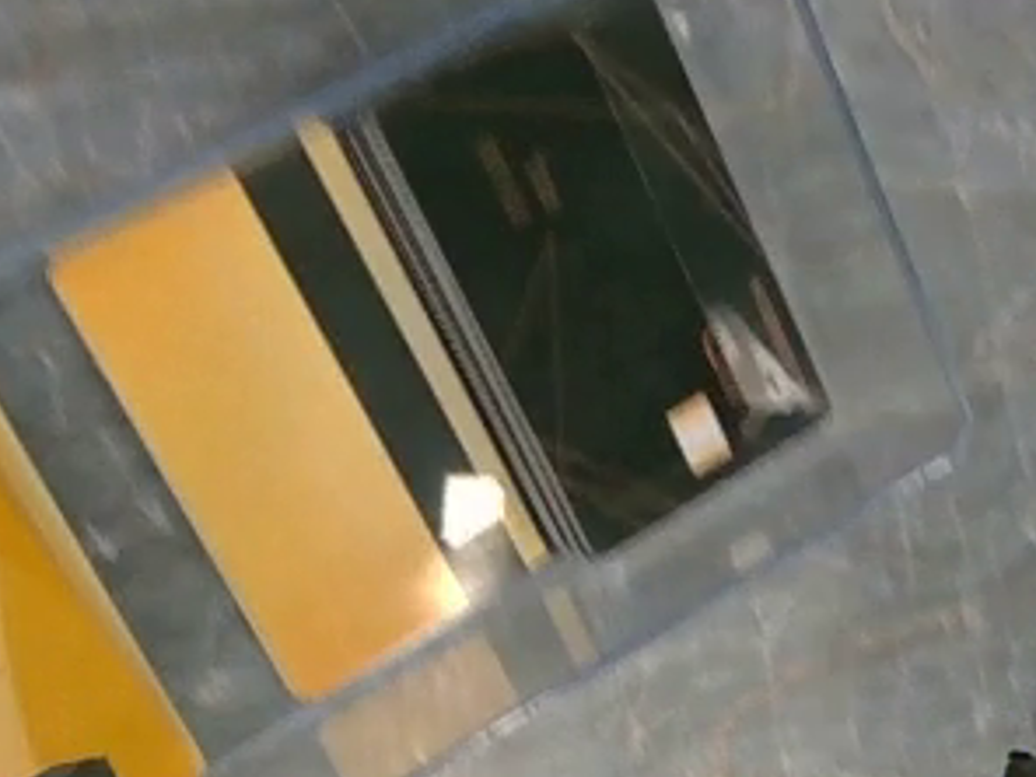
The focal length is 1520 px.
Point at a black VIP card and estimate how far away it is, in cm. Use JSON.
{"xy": [537, 159], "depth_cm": 25.2}
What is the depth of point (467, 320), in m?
0.252
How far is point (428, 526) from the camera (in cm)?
27.6
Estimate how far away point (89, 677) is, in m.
0.245
